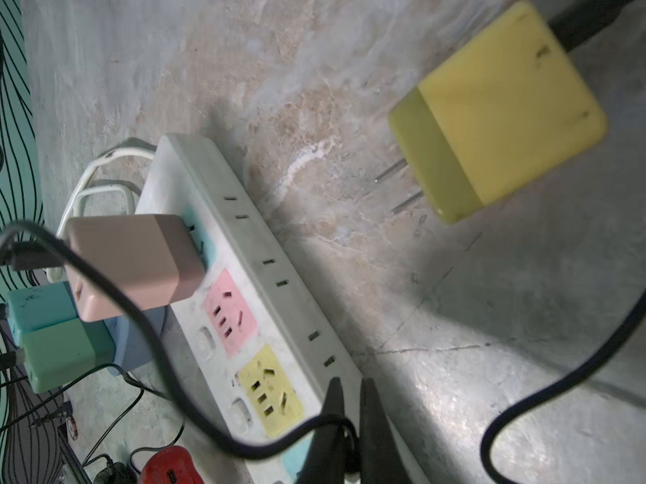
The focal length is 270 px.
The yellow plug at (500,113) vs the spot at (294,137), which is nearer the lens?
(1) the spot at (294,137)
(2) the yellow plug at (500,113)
2

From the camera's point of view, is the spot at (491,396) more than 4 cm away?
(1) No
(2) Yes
2

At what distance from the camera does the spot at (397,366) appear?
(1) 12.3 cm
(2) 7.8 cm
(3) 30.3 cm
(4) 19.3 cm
1

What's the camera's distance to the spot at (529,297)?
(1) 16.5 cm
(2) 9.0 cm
2

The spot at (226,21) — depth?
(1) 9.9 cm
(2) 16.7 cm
2

